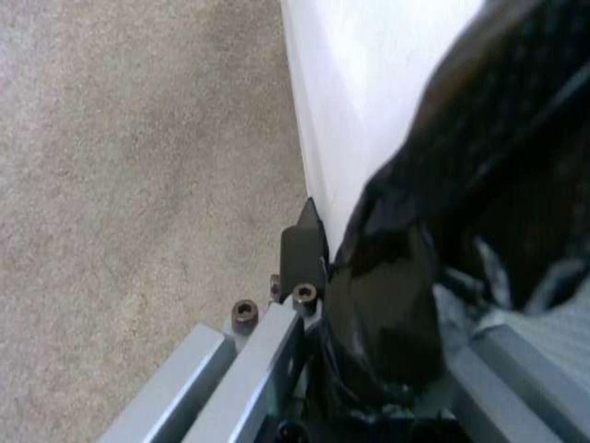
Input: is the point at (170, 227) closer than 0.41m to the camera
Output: Yes
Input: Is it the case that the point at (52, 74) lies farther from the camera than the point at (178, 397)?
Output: Yes
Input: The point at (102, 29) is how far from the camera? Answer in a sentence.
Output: I'd say 0.259m.
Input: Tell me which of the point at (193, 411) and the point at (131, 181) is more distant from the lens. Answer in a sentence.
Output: The point at (131, 181) is the more distant one.
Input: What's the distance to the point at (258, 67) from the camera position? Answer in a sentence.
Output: Its depth is about 0.308m.
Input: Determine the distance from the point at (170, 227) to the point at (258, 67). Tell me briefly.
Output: Approximately 0.150m.
